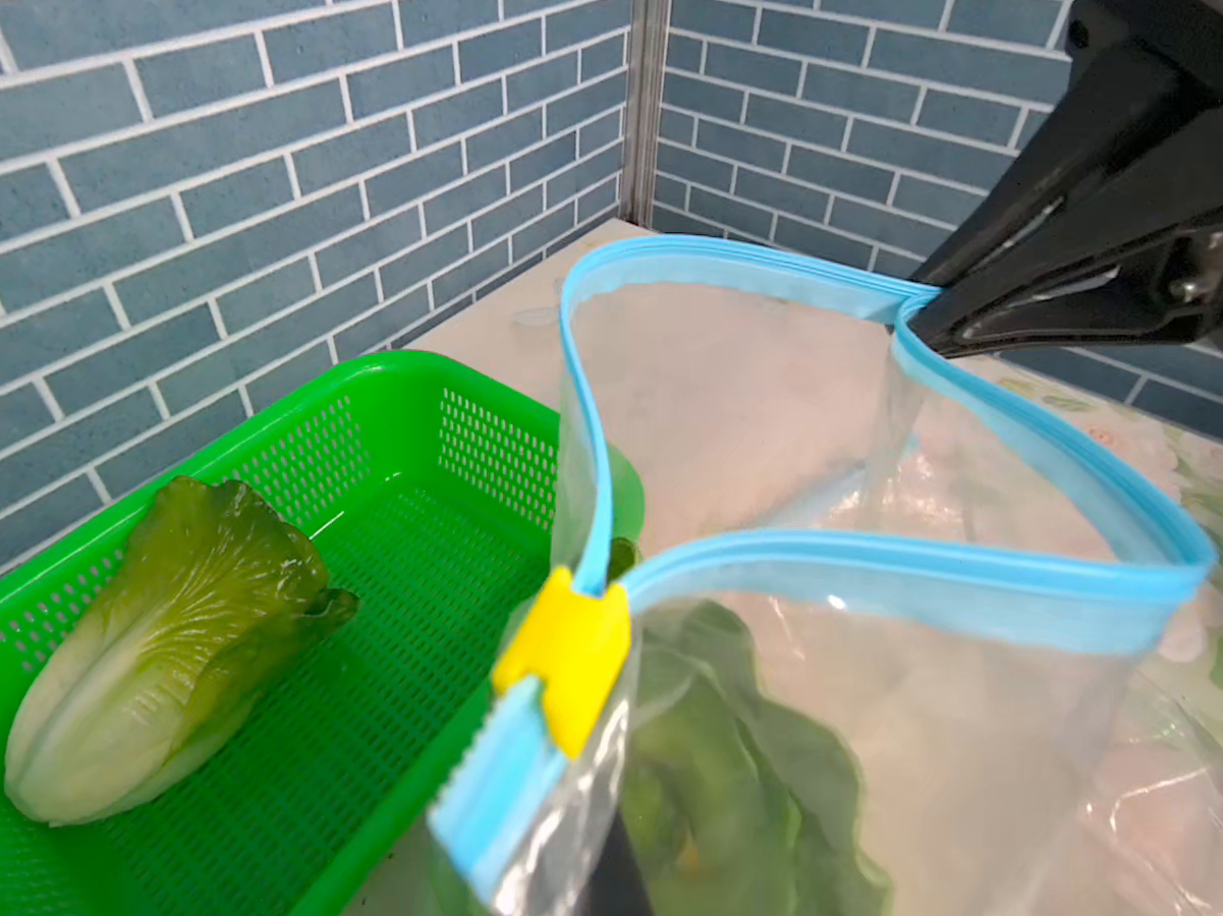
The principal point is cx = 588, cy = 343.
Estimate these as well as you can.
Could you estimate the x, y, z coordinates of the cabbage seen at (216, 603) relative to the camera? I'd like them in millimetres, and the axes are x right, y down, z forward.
(-188, 103, 364)
